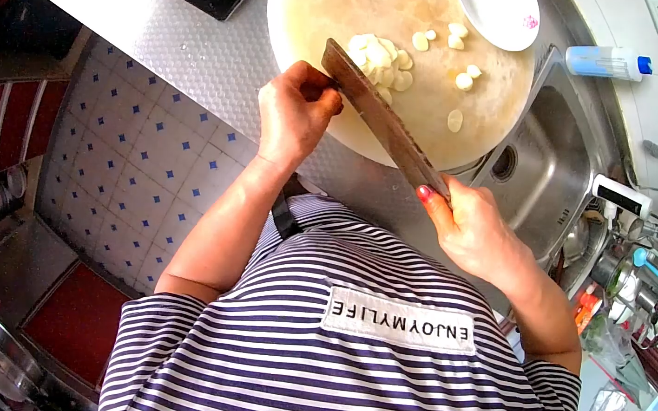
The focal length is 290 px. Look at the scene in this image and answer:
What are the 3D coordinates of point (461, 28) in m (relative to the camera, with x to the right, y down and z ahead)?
(0.185, -0.240, 0.306)

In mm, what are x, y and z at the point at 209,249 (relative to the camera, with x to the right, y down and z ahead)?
(-123, 47, 277)

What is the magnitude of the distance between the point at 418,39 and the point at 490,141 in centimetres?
18.9

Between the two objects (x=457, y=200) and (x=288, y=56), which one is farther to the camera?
(x=288, y=56)

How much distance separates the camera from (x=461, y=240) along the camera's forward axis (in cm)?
23.9

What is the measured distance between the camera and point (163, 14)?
27.3 centimetres

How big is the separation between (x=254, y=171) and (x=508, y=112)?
0.387 meters

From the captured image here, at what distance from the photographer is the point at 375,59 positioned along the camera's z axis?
301 millimetres

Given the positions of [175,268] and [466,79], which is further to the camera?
[466,79]

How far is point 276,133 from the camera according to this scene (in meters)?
0.264

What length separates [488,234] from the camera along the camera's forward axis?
22.5 cm

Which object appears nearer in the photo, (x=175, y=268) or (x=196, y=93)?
(x=175, y=268)

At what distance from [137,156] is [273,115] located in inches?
46.12

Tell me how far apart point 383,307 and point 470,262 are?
92 mm

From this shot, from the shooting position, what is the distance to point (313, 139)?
0.892 ft

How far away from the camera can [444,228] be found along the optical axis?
251 mm

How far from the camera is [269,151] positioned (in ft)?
0.890

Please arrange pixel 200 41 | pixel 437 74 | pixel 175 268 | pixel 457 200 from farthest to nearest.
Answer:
pixel 437 74 > pixel 200 41 > pixel 175 268 > pixel 457 200

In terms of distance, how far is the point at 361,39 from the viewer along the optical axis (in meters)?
0.298

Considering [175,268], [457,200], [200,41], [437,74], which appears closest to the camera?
[457,200]

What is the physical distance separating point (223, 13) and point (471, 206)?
36.8 centimetres

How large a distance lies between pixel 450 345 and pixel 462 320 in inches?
1.09

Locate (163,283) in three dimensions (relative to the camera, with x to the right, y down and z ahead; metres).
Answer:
(-0.178, 0.087, 0.264)
